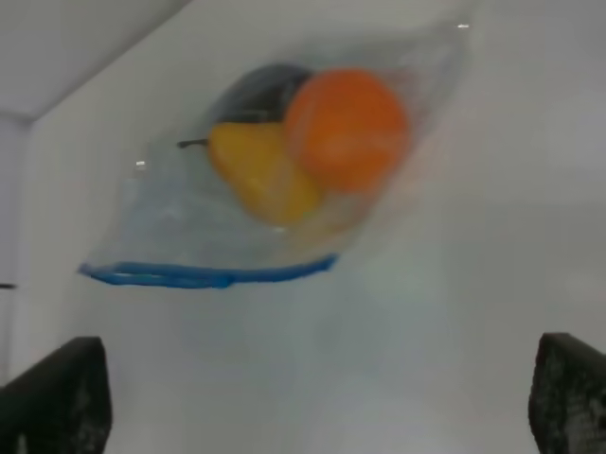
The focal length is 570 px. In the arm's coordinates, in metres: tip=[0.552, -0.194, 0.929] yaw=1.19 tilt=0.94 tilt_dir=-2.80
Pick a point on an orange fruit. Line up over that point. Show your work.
Orange fruit: at (346, 123)
Going straight down, the gripper lands at: (599, 379)
Offset right in the picture ~ -0.100 m
Offset up in the picture ~ 0.141 m
Picture right, in the arm's axes = (cos(yaw), sin(yaw)) = (cos(1.19), sin(1.19)) = (0.372, 0.928)
Picture up, in the arm's axes = (-sin(yaw), cos(yaw)) = (-0.928, 0.372)
Move = offset right * picture right + offset up * picture up = -0.100 * (0.372, 0.928) + 0.141 * (-0.928, 0.372) = (-0.168, -0.040) m
Goal = tip + move = (0.552, -0.194) + (-0.168, -0.040) = (0.384, -0.234) m
Length of the move = sqrt((-0.168)**2 + (-0.040)**2) = 0.173 m
Lined up before the move (within 0.02 m)? 0.173 >= 0.02, so no
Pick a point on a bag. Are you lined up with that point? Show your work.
Bag: at (263, 188)
Going straight down, the gripper lands at: (599, 379)
Offset right in the picture ~ -0.171 m
Offset up in the picture ~ 0.119 m
Picture right, in the arm's axes = (cos(yaw), sin(yaw)) = (cos(1.19), sin(1.19)) = (0.372, 0.928)
Picture up, in the arm's axes = (-sin(yaw), cos(yaw)) = (-0.928, 0.372)
Move = offset right * picture right + offset up * picture up = -0.171 * (0.372, 0.928) + 0.119 * (-0.928, 0.372) = (-0.174, -0.114) m
Goal = tip + move = (0.552, -0.194) + (-0.174, -0.114) = (0.378, -0.308) m
Length of the move = sqrt((-0.174)**2 + (-0.114)**2) = 0.208 m
Lined up (within 0.02 m)? 0.208 >= 0.02, so no
